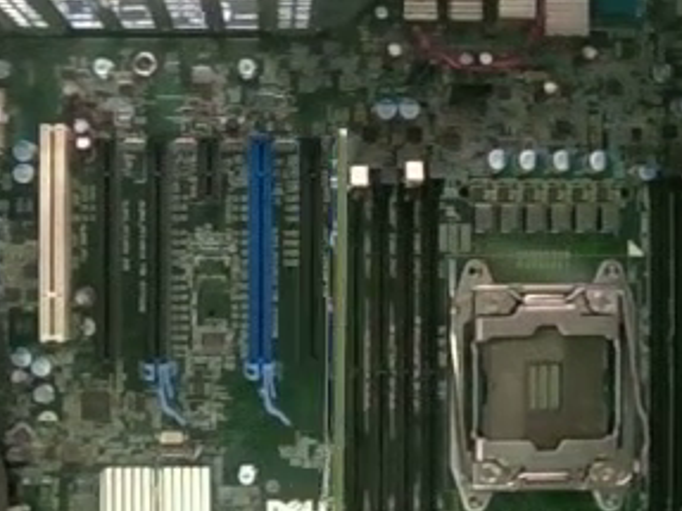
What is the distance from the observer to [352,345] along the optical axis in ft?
1.247

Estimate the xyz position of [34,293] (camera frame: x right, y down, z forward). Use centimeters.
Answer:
(-12.4, 1.5, 37.3)

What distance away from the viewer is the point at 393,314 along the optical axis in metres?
0.382

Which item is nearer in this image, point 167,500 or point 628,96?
point 167,500

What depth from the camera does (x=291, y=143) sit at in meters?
0.382

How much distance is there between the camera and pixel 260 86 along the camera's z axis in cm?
38.2

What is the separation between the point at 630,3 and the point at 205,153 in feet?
0.599

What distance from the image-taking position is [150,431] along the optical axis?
14.80 inches

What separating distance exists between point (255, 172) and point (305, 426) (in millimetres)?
105

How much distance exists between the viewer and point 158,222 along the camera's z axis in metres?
0.370

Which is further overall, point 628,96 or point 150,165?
point 628,96

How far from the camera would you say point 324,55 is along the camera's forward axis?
384mm

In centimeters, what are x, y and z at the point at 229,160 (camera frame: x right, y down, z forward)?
(-4.6, -3.9, 38.0)

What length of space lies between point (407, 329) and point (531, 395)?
57 mm

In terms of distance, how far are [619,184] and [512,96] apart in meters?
0.057

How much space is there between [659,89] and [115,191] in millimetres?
227

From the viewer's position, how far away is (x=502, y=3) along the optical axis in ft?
1.184

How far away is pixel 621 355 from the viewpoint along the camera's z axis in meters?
0.389

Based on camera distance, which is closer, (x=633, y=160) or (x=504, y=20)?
(x=504, y=20)

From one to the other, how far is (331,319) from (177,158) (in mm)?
91

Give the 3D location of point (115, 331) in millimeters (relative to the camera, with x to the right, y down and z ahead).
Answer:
(-90, 30, 368)
